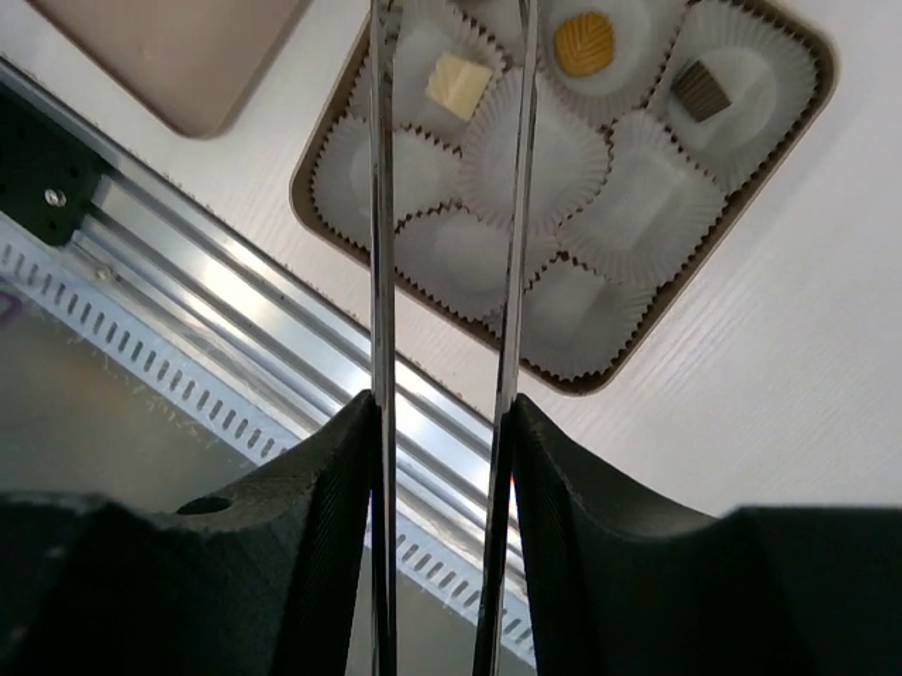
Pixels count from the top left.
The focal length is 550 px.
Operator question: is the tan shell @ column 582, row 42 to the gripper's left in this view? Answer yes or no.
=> No
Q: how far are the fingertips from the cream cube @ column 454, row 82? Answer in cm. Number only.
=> 18.3
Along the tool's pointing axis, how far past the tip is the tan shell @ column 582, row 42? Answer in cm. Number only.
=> 19.0
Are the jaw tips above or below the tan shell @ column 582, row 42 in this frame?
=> Below
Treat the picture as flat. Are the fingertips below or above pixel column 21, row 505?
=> Above
